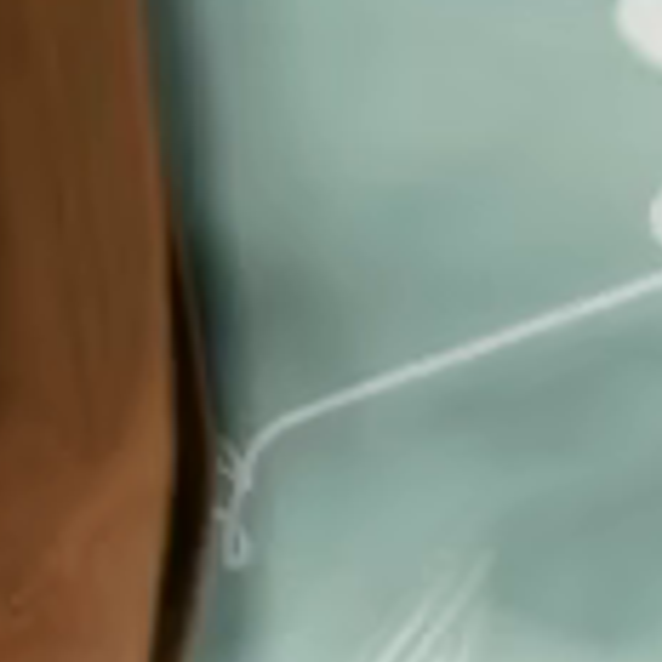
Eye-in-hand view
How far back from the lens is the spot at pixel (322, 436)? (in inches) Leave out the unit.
7.5

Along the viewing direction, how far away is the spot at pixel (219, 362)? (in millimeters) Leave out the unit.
192

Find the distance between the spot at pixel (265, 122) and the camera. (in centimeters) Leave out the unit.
17.4

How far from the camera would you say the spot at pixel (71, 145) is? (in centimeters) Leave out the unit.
18.6

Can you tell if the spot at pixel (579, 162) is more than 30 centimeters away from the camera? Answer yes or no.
no

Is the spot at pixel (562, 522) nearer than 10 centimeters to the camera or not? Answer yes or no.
no

